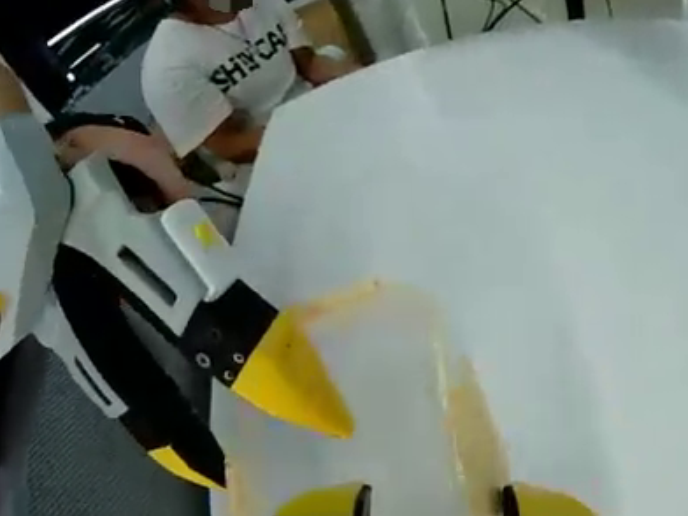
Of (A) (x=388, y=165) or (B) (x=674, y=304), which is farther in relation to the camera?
(A) (x=388, y=165)

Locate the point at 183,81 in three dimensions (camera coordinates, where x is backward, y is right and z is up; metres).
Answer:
(-0.598, -0.314, 0.337)

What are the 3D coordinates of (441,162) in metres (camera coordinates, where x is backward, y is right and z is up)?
(-0.305, 0.079, 0.084)

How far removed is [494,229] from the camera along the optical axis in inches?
9.53

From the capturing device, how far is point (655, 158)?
21.3cm

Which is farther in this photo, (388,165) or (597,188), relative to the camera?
(388,165)

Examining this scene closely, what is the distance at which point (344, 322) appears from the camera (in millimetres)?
255

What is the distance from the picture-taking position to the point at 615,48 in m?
0.32

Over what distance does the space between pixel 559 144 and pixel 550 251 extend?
4.44 inches

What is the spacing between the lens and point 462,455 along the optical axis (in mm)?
170

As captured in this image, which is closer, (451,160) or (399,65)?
(451,160)

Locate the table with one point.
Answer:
(641, 215)

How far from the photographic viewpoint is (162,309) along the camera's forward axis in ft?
0.35

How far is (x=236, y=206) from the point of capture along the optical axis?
42.0 cm

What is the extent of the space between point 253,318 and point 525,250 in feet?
0.60

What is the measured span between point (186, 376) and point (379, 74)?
0.43 meters

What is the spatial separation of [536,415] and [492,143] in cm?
22.8

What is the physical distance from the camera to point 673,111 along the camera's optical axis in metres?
0.23
